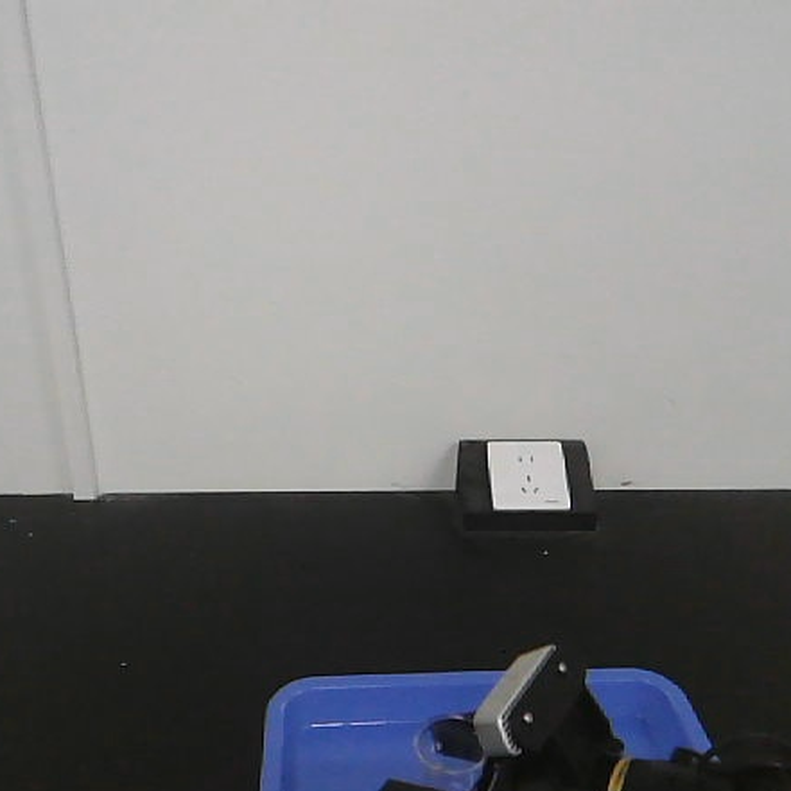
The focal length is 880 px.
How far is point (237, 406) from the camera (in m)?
1.002
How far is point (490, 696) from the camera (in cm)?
71.7
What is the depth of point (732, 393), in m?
1.014
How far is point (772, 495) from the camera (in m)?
1.059
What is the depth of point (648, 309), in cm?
96.4
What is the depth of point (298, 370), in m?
0.990
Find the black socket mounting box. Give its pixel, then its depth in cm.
(504, 486), 96.9 cm
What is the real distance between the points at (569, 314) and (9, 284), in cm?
60.5
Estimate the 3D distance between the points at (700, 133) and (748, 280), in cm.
17.1
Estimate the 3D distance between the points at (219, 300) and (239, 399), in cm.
11.6
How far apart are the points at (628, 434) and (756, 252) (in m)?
0.241
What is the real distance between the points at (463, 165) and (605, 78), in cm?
16.0
